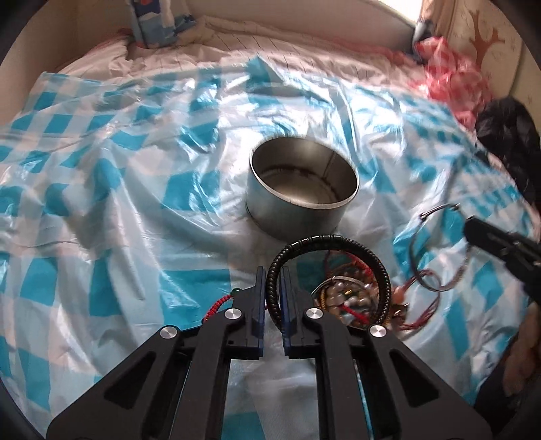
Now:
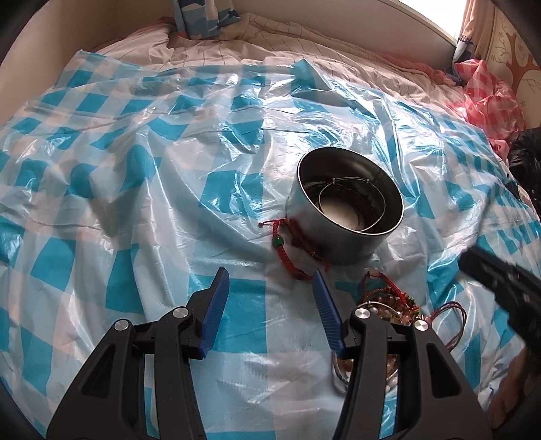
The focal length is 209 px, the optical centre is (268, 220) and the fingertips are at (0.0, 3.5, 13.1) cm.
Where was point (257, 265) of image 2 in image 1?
[220, 255]
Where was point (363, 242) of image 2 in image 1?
[321, 220]
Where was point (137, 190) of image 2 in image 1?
[105, 200]
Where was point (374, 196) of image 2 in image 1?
[331, 176]
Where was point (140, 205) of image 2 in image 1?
[109, 213]
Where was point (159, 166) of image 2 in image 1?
[124, 175]
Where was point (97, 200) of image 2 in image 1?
[72, 216]
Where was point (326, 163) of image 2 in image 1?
[279, 153]
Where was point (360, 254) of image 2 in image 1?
[321, 232]
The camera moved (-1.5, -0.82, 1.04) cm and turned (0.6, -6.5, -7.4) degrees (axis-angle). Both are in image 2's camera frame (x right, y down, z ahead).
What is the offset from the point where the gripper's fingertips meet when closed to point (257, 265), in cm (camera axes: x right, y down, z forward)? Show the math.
Same point in image 1: (220, 255)
Lens distortion: too large to triangulate
Depth by eye ≈ 15.4 cm
Right of the camera = (x − centre x) × depth / focal length = (257 − 268) × 15.4 / 209 = -0.8 cm
Down from the camera = (y − centre y) × depth / focal length = (265 − 220) × 15.4 / 209 = 3.3 cm
From the fingertips = (right, down, depth) − fingertips = (-0.8, 3.3, 15.4) − (0.0, 3.5, 13.1) = (-0.8, -0.2, 2.3) cm
Between the fingers? no
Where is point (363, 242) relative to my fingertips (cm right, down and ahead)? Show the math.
Same point in image 1: (321, 220)
Lens distortion: too large to triangulate
Depth by eye ≈ 14.0 cm
Right of the camera ≈ 6.8 cm
Down from the camera ≈ 1.6 cm
From the fingertips = (right, down, depth) − fingertips = (6.8, 1.6, 14.0) − (0.0, 3.5, 13.1) = (6.8, -1.9, 0.9) cm
Between the fingers? no
